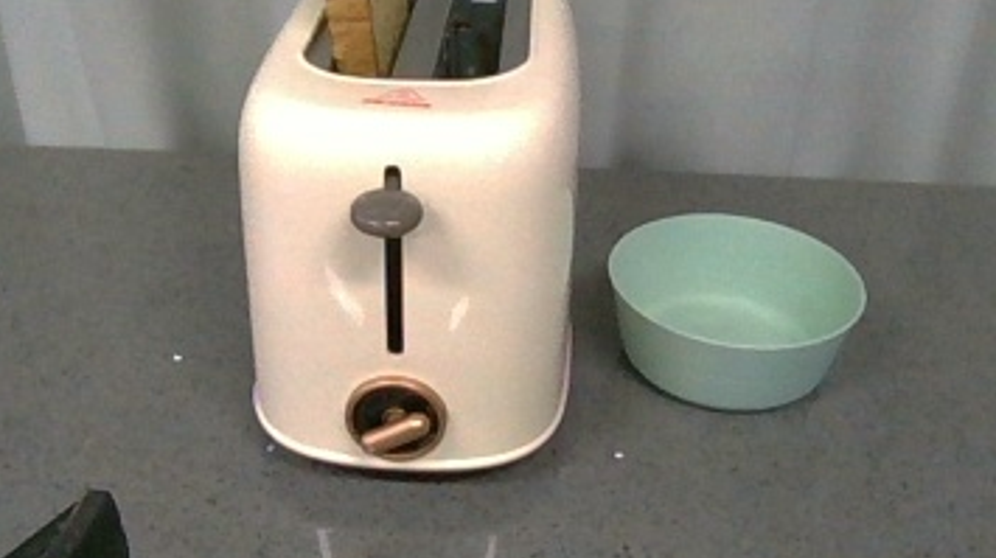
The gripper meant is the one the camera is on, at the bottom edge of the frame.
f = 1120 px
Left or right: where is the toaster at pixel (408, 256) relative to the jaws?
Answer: Left.
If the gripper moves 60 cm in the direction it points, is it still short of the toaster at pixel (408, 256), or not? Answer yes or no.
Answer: No.
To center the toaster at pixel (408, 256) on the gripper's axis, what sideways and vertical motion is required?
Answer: Left: 2.7 cm, then down: 11.5 cm.
